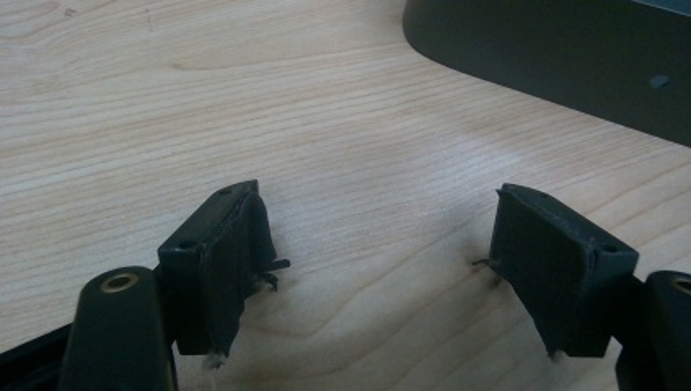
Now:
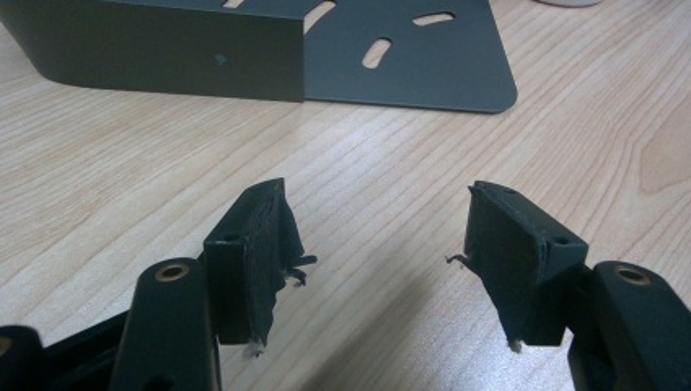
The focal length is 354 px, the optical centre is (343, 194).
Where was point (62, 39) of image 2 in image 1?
[484, 19]
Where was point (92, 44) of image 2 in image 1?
[512, 30]
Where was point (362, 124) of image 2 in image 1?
out of view
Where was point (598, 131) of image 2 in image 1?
out of view
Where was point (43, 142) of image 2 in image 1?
[418, 120]
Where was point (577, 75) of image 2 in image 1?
out of view
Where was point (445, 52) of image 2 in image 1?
out of view
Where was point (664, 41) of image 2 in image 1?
out of view
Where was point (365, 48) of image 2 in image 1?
out of view
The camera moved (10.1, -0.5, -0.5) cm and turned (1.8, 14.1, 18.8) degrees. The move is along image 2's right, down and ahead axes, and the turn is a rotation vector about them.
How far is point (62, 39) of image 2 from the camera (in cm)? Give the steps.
In image 1: (484, 19)
Lens distortion: small
Corrected for the turn = (484, 19) rotated by (-1.8, -14.1, -18.8) degrees = (334, 20)
Shift in x = 334 - 62 = 272 px
Pixels from centre = 334 - 343 = -9 px
Depth = (focal length * move right - pixels from centre * move ahead) / shift = (354 * 10.1 - (-9) * (-0.5)) / 272 = (3575.4 - 4.5) / 272 = 3570.9 / 272 = 13.1 cm
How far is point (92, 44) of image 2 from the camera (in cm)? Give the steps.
In image 1: (512, 30)
Lens distortion: small
Corrected for the turn = (512, 30) rotated by (-1.8, -14.1, -18.8) degrees = (361, 24)
Shift in x = 361 - 92 = 269 px
Pixels from centre = 361 - 343 = 18 px
Depth = (focal length * move right - pixels from centre * move ahead) / shift = (354 * 10.1 - 18 * (-0.5)) / 269 = (3575.4 - (-9)) / 269 = 3584.4 / 269 = 13.3 cm
